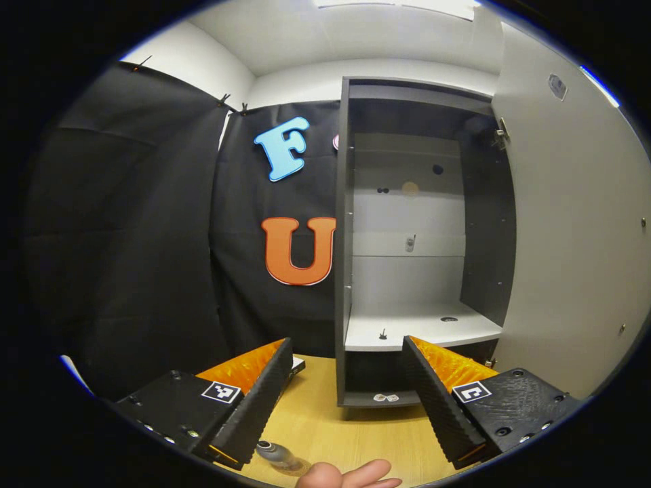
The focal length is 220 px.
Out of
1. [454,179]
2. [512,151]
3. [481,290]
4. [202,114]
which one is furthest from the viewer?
[202,114]

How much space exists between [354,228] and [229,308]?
2.274 feet

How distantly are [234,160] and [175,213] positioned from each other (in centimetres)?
39.1

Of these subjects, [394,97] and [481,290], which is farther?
[481,290]

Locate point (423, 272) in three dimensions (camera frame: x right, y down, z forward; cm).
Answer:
(27.8, 9.2, 56.9)

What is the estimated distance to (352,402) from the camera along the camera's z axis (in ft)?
1.184

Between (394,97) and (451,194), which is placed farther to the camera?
(451,194)

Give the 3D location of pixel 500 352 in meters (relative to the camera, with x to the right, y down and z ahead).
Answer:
(0.359, 0.264, 0.288)

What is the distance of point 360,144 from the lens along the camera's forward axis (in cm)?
60.2

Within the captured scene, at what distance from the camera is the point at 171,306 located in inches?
26.55

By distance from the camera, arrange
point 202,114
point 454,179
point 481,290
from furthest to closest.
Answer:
1. point 202,114
2. point 454,179
3. point 481,290

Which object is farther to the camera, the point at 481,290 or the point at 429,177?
the point at 429,177

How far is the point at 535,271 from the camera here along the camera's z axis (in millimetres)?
237

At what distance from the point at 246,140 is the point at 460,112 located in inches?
36.14

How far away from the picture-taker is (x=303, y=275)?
2.687ft

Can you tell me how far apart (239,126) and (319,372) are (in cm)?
130.2

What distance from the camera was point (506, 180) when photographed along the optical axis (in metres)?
0.323

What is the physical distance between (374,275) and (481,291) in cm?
30.3

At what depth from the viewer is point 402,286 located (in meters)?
0.579

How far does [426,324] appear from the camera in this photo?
412mm

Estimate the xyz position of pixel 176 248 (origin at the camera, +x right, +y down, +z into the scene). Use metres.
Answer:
(-0.594, 0.018, 0.713)

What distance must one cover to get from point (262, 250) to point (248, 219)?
0.517ft

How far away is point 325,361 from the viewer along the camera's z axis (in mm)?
741
